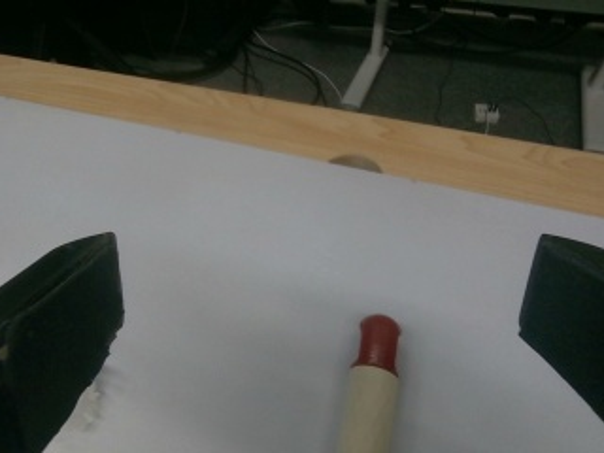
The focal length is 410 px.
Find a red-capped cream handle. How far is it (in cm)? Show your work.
Pixel: (367, 427)
Opposite edges: (348, 381), (396, 389)
Size in pixels = √((396 − 348)² + (389 − 381)²) = 49 px
True size ≈ 2.2 cm
Depth = focal length × true size / size in pixels = 410 × 2.2 / 49 = 18.4 cm
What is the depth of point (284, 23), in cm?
187.5
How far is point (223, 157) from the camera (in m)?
0.33
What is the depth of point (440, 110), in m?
1.40
